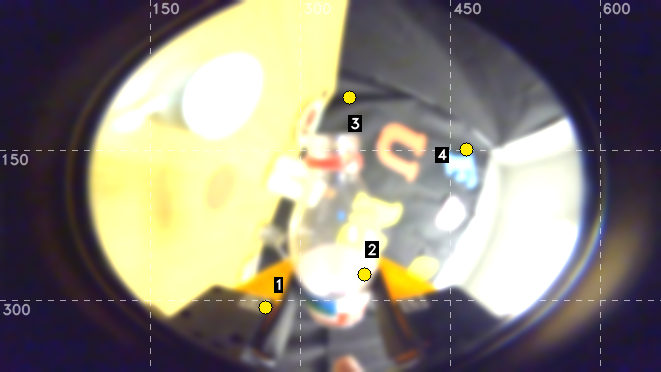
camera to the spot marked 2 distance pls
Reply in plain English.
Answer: Roughly 95 mm.
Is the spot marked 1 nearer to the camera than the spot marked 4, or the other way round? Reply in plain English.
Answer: I'd say the spot marked 1.
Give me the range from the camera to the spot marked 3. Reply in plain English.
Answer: Around 859 mm.
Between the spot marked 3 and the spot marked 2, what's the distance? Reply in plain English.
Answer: Approximately 1041 mm.
